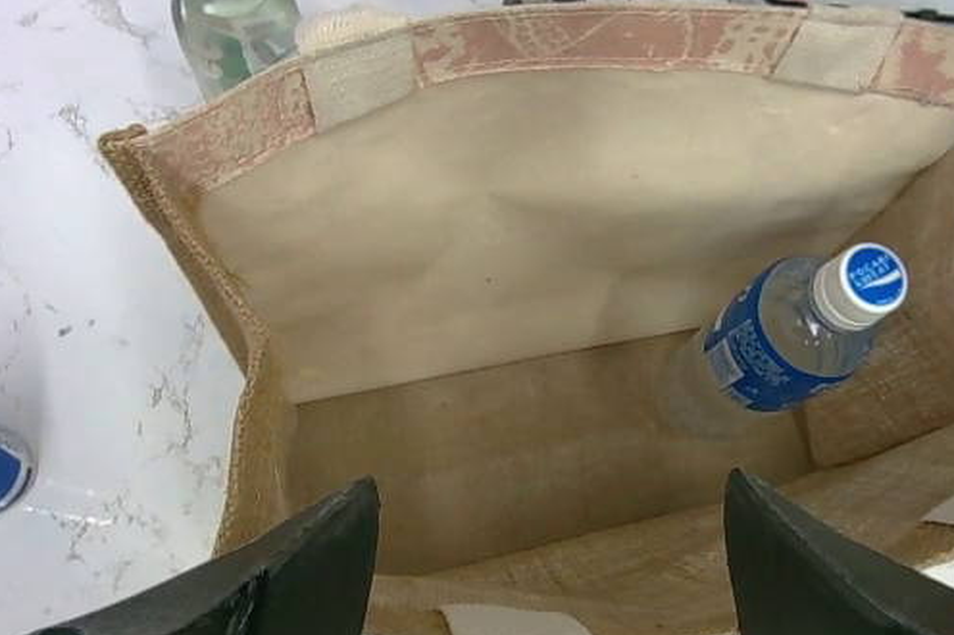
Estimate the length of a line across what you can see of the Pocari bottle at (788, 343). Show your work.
Physical size ≈ 5.7 cm
Edge pixels: (742, 293), (828, 387)
Apparent size = √((828 − 742)² + (387 − 293)²) = 127 px
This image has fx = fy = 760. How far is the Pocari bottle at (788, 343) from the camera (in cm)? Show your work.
Distance from the camera = focal length × physical size ÷ apparent size = 760 × 5.7 ÷ 127 = 34.1 cm
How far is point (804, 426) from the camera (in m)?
0.474
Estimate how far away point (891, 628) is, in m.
0.076
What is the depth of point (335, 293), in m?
0.354
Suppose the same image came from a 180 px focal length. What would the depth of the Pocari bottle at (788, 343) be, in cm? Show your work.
Distance from the camera = focal length × physical size ÷ apparent size = 180 × 5.7 ÷ 127 = 8.1 cm
